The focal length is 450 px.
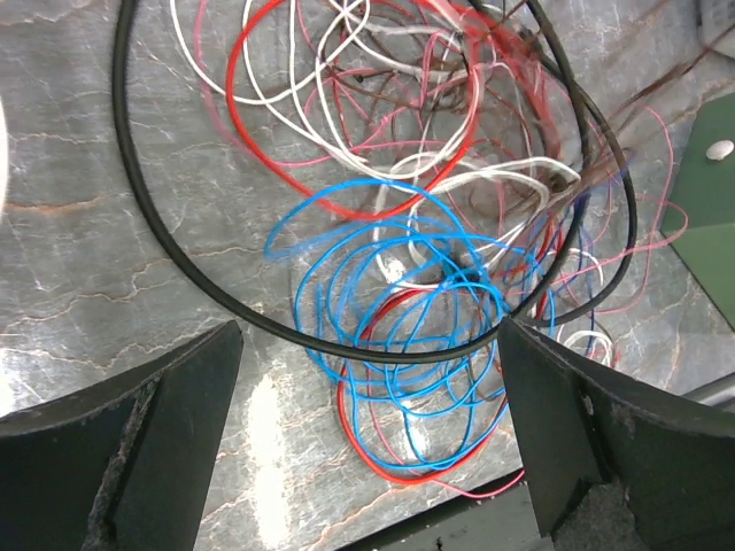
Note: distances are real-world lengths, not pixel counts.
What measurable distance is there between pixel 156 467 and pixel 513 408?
0.095 m

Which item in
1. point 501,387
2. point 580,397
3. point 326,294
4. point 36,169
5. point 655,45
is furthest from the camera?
point 655,45

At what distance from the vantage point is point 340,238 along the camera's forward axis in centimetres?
24.3

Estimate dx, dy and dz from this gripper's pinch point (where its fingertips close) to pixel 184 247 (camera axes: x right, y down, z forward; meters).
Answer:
(-0.084, -0.032, 0.054)

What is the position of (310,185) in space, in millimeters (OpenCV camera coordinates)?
(-33, -48, 237)

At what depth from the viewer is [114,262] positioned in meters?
0.188

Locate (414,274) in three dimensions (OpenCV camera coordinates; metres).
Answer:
(0.023, -0.001, 0.265)

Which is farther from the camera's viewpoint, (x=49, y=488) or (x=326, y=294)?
(x=326, y=294)

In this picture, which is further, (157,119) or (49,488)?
(157,119)

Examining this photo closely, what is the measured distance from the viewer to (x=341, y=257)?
0.797 feet

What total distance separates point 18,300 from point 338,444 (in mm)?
157

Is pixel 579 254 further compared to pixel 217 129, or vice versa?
pixel 579 254

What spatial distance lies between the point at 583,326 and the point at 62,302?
13.37 inches

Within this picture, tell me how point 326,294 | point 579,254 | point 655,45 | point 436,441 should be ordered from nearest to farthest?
point 326,294, point 436,441, point 579,254, point 655,45

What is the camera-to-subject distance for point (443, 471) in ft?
0.885

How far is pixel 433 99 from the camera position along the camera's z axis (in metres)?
0.279

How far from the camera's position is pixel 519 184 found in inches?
12.23

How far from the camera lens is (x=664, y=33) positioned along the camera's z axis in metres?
0.449

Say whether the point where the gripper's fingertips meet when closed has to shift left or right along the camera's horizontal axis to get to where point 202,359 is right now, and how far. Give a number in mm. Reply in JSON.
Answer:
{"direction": "left", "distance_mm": 43}

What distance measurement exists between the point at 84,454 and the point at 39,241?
0.466 feet

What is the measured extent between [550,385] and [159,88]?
0.660 feet

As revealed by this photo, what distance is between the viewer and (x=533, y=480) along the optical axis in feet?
0.385

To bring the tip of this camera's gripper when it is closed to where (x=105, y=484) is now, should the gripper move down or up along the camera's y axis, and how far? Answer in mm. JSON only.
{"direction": "down", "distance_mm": 17}

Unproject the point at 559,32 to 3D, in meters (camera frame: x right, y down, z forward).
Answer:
(0.150, -0.198, 0.359)

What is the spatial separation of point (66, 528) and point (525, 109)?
13.38 inches

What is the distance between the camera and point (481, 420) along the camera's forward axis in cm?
29.0

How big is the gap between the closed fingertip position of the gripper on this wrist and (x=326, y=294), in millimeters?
91
